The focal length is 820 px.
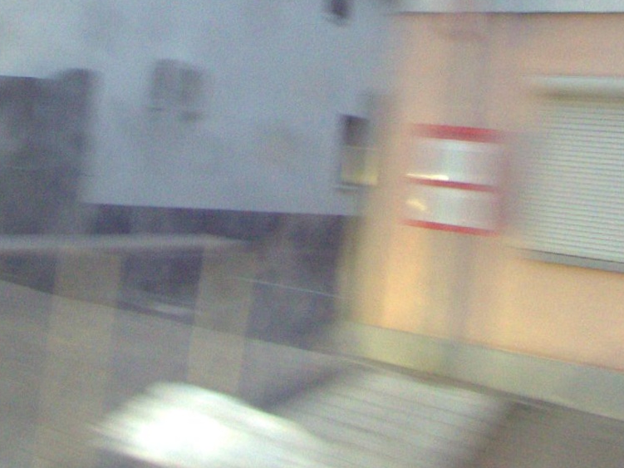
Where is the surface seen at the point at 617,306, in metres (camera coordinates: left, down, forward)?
(-2.11, 0.48, 6.21)

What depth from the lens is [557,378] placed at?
20.7ft

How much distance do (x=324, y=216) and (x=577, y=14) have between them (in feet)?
33.3

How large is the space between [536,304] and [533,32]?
1.95 meters

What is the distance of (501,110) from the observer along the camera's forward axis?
6509 millimetres

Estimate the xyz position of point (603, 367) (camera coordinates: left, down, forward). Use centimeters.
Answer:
(-202, 89, 625)

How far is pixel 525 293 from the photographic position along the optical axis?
644 cm

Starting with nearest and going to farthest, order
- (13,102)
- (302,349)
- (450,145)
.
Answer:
(450,145) < (13,102) < (302,349)

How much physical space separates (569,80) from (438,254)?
62.1 inches

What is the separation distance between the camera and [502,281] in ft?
21.4

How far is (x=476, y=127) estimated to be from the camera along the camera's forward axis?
256 inches

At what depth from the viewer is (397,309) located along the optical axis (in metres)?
6.82

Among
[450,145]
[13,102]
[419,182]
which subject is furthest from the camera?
[13,102]

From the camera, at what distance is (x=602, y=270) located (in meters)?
6.23

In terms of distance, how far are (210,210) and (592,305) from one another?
7548 mm

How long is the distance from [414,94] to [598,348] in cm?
227

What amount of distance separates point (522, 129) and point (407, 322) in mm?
1694

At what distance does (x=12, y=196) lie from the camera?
27.7ft

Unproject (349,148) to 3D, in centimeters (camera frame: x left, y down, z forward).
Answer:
(-73, -174, 1741)

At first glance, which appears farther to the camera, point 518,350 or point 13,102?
point 13,102

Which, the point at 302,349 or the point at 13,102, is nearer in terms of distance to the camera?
the point at 13,102

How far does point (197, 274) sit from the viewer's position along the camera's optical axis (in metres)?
12.7
